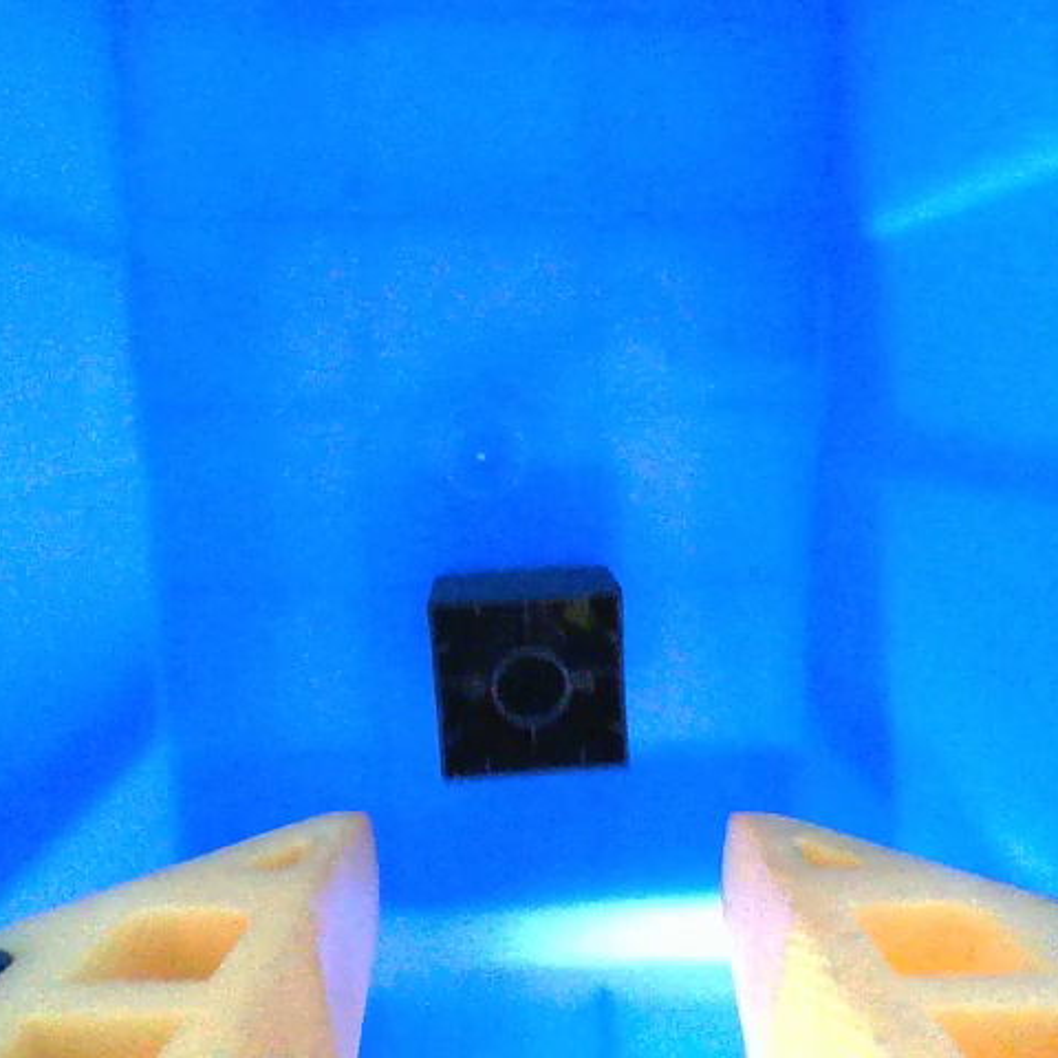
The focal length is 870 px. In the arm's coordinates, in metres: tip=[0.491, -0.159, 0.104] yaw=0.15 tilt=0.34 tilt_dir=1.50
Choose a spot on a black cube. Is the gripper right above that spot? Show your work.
Black cube: pixel (530, 673)
Where the gripper would land: (523, 701)
Gap right in the image ≈ 0.001 m
Gap up in the image ≈ 0.005 m
Image right, in the arm's axes = (cos(yaw), sin(yaw)) = (cos(0.15), sin(0.15)) = (0.989, 0.149)
Image up, in the arm's axes = (-sin(yaw), cos(yaw)) = (-0.149, 0.989)
Move = gap right × image right + gap up × image up = 0.001 × (0.989, 0.149) + 0.005 × (-0.149, 0.989) = (0.000, 0.005) m
New position = tip + move = (0.491, -0.159) + (0.000, 0.005) = (0.491, -0.154) m
Length of the move = √(0.000² + 0.005²) = 0.005 m
Lined up (within 0.02 m)? 0.005 < 0.02, so yes
